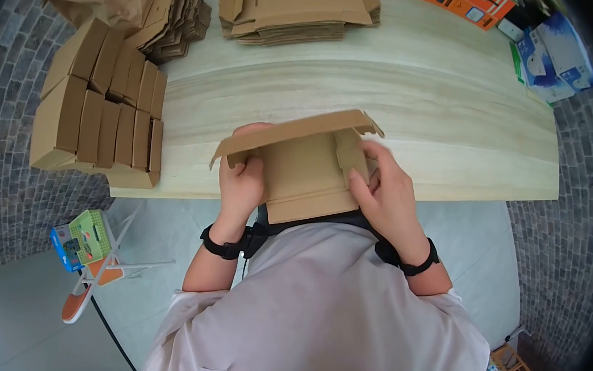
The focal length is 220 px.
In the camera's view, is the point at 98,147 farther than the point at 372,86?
No

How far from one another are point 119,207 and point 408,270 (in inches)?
65.80

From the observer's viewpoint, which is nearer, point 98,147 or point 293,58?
point 98,147

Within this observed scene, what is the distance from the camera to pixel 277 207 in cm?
35.3

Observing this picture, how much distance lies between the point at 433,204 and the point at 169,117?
1.197 metres

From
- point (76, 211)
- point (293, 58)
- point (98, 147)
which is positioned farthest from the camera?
point (76, 211)

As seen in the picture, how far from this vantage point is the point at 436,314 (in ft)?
0.684

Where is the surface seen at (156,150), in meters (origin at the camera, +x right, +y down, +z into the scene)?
(-0.264, -0.070, 0.362)

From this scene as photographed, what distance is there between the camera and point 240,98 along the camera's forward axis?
36.0cm

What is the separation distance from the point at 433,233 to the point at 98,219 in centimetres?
177.4

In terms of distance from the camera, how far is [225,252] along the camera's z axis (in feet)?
1.080

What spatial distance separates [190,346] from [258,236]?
0.213 m

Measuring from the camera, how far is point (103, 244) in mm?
733

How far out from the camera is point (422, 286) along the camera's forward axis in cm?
30.2

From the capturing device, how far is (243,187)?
283 millimetres

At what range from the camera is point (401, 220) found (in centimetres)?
27.2

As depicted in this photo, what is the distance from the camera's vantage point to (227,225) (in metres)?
0.308

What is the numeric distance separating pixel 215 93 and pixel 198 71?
69 mm

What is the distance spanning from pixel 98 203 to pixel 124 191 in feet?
3.702

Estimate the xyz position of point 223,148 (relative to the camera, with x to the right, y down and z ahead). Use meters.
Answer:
(-0.072, -0.037, 0.213)

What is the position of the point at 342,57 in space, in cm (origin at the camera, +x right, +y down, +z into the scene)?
(8.3, -22.3, 33.6)

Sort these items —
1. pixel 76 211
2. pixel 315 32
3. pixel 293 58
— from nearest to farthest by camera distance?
pixel 315 32, pixel 293 58, pixel 76 211
